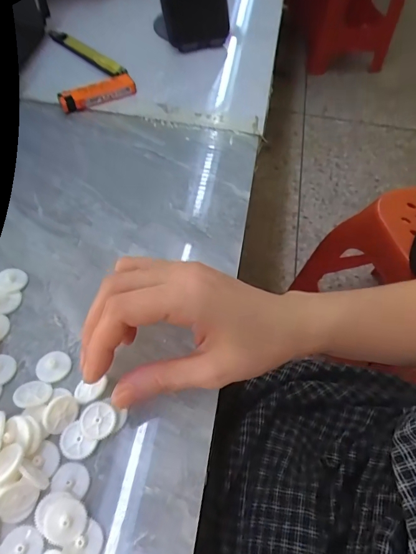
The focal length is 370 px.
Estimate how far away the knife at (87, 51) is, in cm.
43.3
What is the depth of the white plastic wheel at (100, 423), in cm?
22.8
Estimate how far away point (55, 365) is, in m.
0.247
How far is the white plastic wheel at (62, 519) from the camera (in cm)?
20.3
